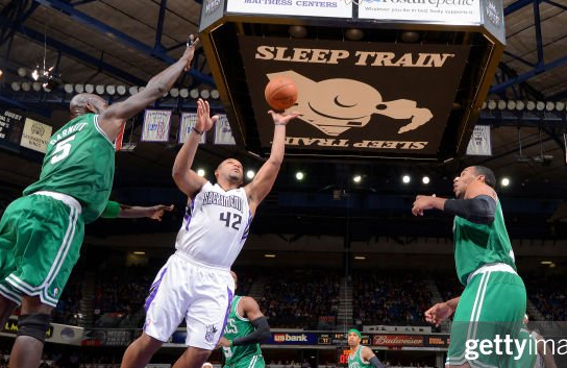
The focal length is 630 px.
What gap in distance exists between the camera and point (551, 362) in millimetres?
6503

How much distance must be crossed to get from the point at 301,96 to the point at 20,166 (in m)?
18.9

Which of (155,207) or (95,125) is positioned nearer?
(95,125)

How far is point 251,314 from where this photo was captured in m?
5.38

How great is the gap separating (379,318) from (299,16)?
73.4ft

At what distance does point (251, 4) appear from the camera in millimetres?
6818

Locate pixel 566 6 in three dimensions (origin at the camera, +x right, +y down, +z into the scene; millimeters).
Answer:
(6650, -4150, 14588)

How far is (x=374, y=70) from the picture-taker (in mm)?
8218

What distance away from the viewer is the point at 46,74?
592 inches

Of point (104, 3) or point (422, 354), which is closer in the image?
point (104, 3)

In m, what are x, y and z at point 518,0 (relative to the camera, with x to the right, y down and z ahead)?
(5.43, -4.21, 14.46)

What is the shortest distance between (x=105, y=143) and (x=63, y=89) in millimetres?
13262

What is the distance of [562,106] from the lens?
15480mm

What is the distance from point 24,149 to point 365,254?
1848 cm

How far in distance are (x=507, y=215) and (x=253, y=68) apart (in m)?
20.1

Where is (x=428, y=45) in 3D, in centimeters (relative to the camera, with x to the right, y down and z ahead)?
(173, -163, 746)

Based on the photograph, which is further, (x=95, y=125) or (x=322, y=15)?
(x=322, y=15)

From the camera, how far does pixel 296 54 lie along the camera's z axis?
25.3 feet

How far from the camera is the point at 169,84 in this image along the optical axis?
396 centimetres

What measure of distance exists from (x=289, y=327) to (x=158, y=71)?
1274 centimetres

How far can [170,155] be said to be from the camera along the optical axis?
924 inches

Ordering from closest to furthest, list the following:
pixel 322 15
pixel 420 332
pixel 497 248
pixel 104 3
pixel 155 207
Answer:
pixel 497 248 < pixel 155 207 < pixel 322 15 < pixel 104 3 < pixel 420 332

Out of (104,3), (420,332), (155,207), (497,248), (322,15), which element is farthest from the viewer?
(420,332)
